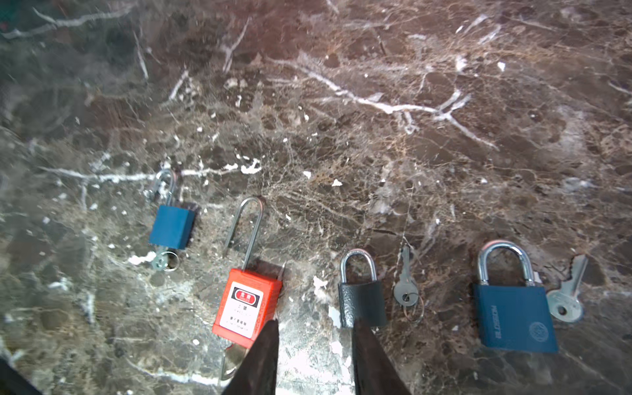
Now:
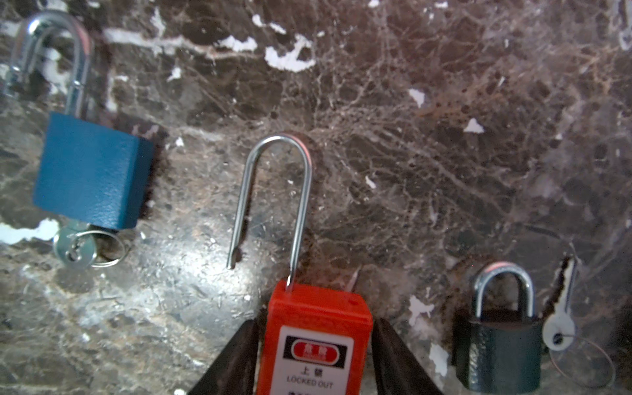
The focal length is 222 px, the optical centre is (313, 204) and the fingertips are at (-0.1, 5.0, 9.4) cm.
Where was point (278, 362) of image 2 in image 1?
[228, 300]
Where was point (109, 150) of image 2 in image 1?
[178, 216]
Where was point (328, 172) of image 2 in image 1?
[268, 215]
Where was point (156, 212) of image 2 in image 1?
[193, 243]
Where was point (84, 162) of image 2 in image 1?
[168, 222]
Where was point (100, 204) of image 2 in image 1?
[172, 238]
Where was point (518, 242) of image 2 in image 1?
[371, 239]
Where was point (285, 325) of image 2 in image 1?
[234, 281]
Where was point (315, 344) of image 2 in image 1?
[246, 292]
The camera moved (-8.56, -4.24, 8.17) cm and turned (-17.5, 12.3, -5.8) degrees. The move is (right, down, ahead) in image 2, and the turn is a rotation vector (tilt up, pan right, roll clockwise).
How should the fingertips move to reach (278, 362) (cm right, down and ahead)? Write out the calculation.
In image 1: (228, 300)
Lens distortion: small
With the camera's turn undone = (228, 300) rotated by (17.5, -12.3, 5.8) degrees = (170, 221)
Disparity in y = 221 - 362 = -141 px
Pixels from centre = 221 - 204 = 17 px
Depth = (focal length * move down - pixels from centre * move ahead) / disparity = (222 * (-4.24) - 17 * 8.17) / (-141) = (-941.28 - 138.89) / (-141) = -1080.17 / (-141) = 7.7 cm
Right of the camera ≈ -1.2 cm
Down from the camera ≈ 5.1 cm
Offset = (right, down, depth) - fingertips = (-1.2, 5.1, 7.7) - (-0.1, 5.0, 9.4) = (-1.1, 0.1, -1.7) cm
Would closing now pinch that exact spot? yes
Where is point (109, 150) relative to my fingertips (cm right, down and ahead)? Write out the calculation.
In image 1: (178, 216)
Lens distortion: small, but non-square pixels can throw off triangulation
Depth by eye ≈ 8.3 cm
Right of the camera = (x - centre x) * depth / focal length = (109 - 313) * 8.3 / 222 = -7.6 cm
Down from the camera = (y - centre y) * depth / focal length = (150 - 204) * 8.3 / 222 = -2.0 cm
Offset = (right, down, depth) - fingertips = (-7.6, -2.0, 8.3) - (-0.1, 5.0, 9.4) = (-7.5, -7.0, -1.1) cm
Would closing now pinch that exact spot? no
